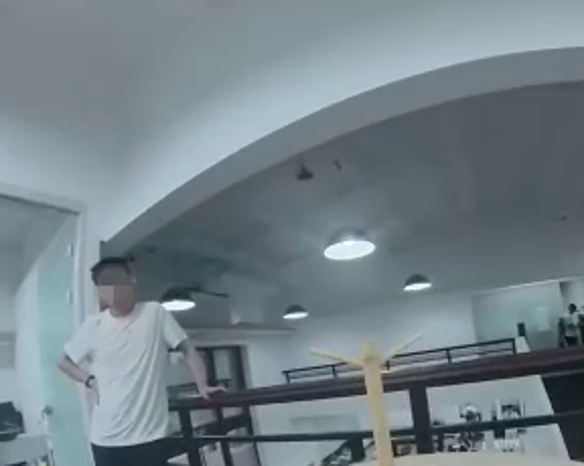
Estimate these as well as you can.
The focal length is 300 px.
Q: 200 centimeters — is the spot at (459, 140) closer than that to the camera? Return a boolean.
A: false
Q: 400 centimeters — is the spot at (177, 185) closer than that to the camera? Return a boolean.
A: true
Q: 300 centimeters — is the spot at (434, 80) closer than that to the camera? Return a boolean.
A: true
Q: 80 centimeters — is the spot at (288, 128) closer than that to the camera? Return a boolean.
A: false
Q: 280 centimeters — is the spot at (301, 150) closer than that to the camera? Return a boolean.
A: true
Q: 300 centimeters — is the spot at (386, 165) closer than that to the camera? Return a boolean.
A: false
Q: distance from the spot at (386, 165) to the spot at (434, 80)?
A: 267 centimeters
